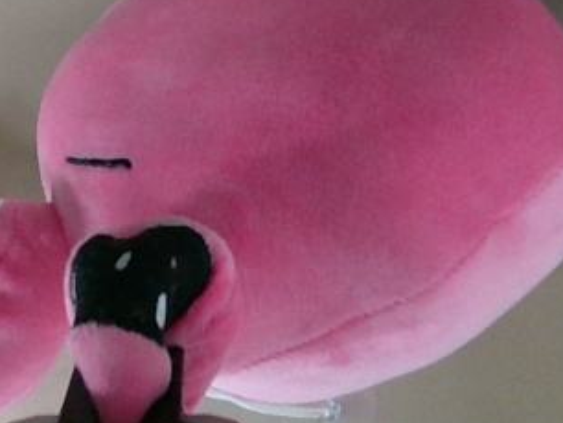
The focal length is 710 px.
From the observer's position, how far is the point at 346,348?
19.3 centimetres

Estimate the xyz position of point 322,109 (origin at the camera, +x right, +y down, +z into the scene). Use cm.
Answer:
(1.0, -2.7, 18.8)

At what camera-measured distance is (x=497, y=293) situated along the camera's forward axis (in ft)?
0.68

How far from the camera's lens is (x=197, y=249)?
15.0 centimetres

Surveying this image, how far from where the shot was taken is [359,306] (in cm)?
18.9

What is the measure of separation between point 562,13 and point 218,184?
6.29 inches

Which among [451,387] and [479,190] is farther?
[451,387]

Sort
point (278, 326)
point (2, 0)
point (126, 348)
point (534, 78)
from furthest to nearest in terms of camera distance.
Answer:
point (2, 0) > point (534, 78) > point (278, 326) > point (126, 348)

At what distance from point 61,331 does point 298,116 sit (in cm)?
8.8

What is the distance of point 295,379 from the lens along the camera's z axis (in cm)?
19.6

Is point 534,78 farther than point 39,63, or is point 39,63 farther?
point 39,63

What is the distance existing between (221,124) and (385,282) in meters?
0.06

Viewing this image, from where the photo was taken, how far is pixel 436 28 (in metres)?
0.20

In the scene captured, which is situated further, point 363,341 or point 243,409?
point 243,409

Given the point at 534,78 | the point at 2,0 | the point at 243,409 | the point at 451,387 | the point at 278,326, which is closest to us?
the point at 278,326

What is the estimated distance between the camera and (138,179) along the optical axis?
18.9 cm

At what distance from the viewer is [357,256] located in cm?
18.6

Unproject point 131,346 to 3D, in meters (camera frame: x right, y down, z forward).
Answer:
(-0.028, 0.025, 0.135)

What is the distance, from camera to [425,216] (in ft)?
0.62

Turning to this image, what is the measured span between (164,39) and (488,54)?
0.09 meters

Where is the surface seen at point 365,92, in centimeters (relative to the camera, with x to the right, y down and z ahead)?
(2.2, -3.2, 19.1)

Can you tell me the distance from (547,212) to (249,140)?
0.08m
